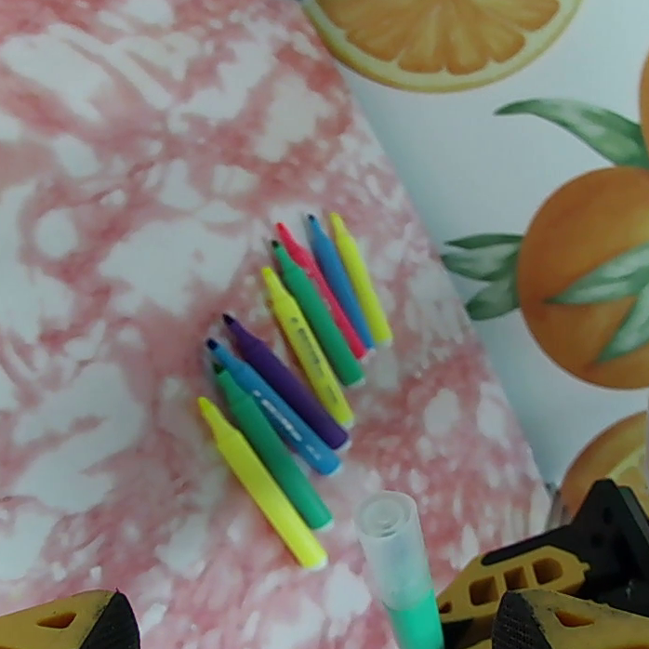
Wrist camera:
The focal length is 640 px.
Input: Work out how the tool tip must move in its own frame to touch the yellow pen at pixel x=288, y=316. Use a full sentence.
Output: Move the gripper 0.3 centimeters to the right, 11.0 centimeters down and 31.4 centimeters forward.
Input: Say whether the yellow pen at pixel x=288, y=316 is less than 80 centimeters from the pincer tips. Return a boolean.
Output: True
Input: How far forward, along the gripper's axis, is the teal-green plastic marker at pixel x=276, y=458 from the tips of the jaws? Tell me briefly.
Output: About 21.9 centimeters, forward only.
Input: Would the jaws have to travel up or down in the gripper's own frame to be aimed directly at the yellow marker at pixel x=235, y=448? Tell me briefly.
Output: Shift down.
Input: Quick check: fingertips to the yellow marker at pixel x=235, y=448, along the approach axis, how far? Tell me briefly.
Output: About 20.6 centimeters, forward only.
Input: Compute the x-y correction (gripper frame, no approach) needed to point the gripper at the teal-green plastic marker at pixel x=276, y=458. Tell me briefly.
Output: Go 0.5 centimeters to the left and 15.2 centimeters down.
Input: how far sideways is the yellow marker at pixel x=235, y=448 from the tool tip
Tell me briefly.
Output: Roughly 2.7 centimeters to the left.
